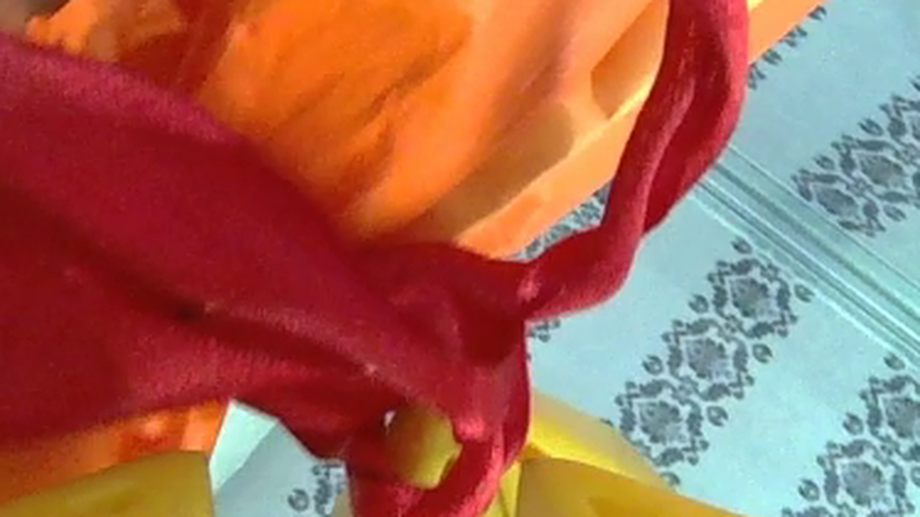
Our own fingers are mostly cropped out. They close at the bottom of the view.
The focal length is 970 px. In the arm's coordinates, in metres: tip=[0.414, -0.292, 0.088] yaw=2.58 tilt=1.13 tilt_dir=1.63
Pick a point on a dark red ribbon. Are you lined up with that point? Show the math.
Dark red ribbon: at (141, 301)
Going straight down, the gripper lands at: (227, 380)
Gap right in the picture: about 0.000 m
Gap up in the picture: about 0.007 m
Picture right, in the arm's axes = (cos(yaw), sin(yaw)) = (cos(2.58), sin(2.58)) = (-0.846, 0.533)
Picture up, in the arm's axes = (-sin(yaw), cos(yaw)) = (-0.533, -0.846)
Move = gap right * picture right + gap up * picture up = 0.000 * (-0.846, 0.533) + 0.007 * (-0.533, -0.846) = (-0.004, -0.006) m
Target = tip + move = (0.414, -0.292) + (-0.004, -0.006) = (0.410, -0.298) m
Distance to move = sqrt((-0.004)^2 + (-0.006)^2) = 0.007 m
Lined up (within 0.02 m)? 0.007 < 0.02, so yes
